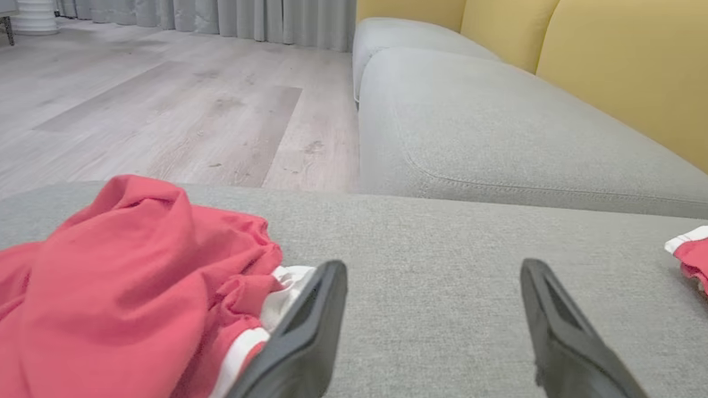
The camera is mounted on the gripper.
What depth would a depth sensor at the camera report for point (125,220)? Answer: I'd say 21.8 cm.
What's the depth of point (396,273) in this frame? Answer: The camera is 27.1 cm from point (396,273).
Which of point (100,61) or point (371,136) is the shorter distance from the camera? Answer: Pretty sure it's point (371,136).
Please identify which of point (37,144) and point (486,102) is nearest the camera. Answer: Closer: point (486,102)
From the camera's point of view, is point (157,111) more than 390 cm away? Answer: no
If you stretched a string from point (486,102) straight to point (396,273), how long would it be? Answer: I get 62.9 cm.
